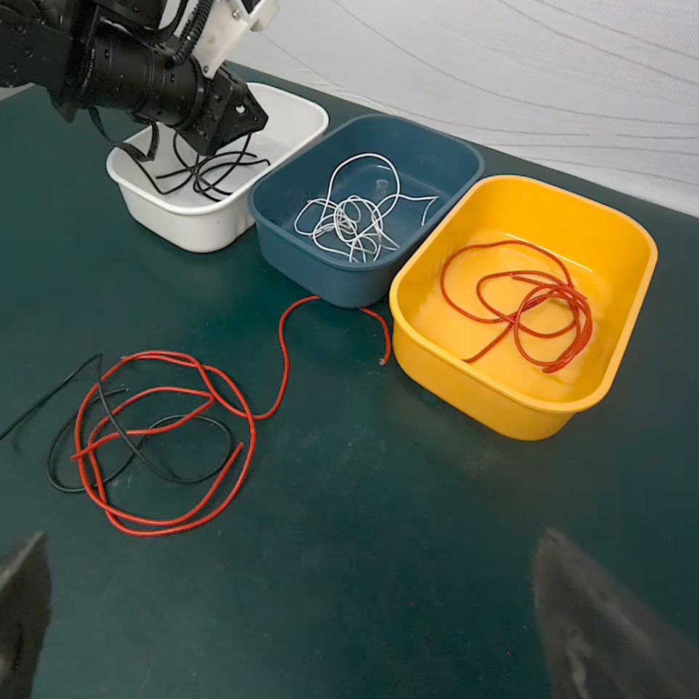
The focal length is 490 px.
> The white tray at (x=197, y=222) sits on which side of the fingers, left or right? Return JSON.
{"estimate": "left"}
> How far does the yellow bin at (x=521, y=400) sit to either side of the jaws, in inches? Round it. Return JSON. Positive means left.
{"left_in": -6}
> What is the forward (approach-axis) distance from the jaw tips to the white tray at (x=197, y=222), in inches? Round it. Return JSON.
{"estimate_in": 15}
> If the gripper moves 5 in in the direction it points, is it still short of the yellow bin at (x=521, y=400), or not? Return JSON.
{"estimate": true}
